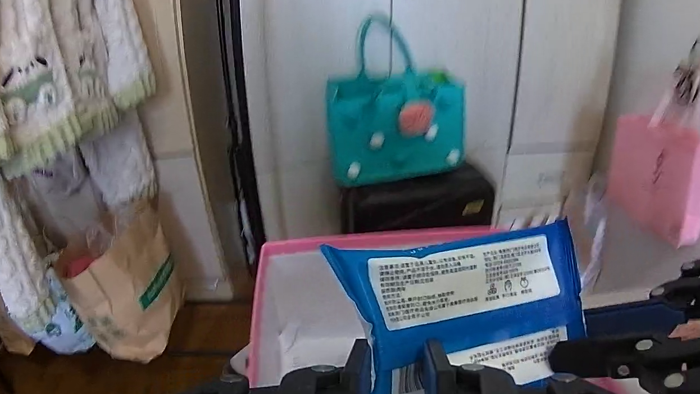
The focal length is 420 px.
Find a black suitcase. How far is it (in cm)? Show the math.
Position in the image: (421, 203)
Edge pixels: (340, 202), (495, 192)
Size in the image = sqrt((495 - 340)**2 + (202 - 192)**2) = 155 px
True size ~ 36.0 cm
Distance = focal length * true size / size in the image = 420 * 36.0 / 155 = 97.5 cm
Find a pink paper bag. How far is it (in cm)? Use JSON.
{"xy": [659, 181], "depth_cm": 88.9}
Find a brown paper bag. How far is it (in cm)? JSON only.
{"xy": [123, 299], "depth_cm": 82.8}
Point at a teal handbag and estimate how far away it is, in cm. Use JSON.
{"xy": [395, 130], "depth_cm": 84.6}
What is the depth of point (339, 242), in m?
0.317
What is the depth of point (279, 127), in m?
0.954
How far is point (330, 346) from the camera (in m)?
0.349
